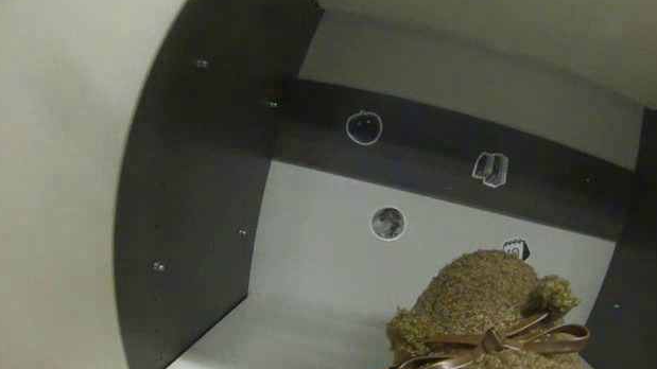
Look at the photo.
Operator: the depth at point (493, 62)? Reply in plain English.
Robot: In this image, the depth of point (493, 62) is roughly 12.9 in.
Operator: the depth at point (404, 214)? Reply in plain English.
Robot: In this image, the depth of point (404, 214) is roughly 14.3 in.
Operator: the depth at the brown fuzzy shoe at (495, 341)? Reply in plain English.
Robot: In this image, the depth of the brown fuzzy shoe at (495, 341) is roughly 3.7 in.
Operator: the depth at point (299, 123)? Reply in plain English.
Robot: In this image, the depth of point (299, 123) is roughly 14.7 in.
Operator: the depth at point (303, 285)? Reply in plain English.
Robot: In this image, the depth of point (303, 285) is roughly 15.4 in.
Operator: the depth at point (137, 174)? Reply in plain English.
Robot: In this image, the depth of point (137, 174) is roughly 6.2 in.
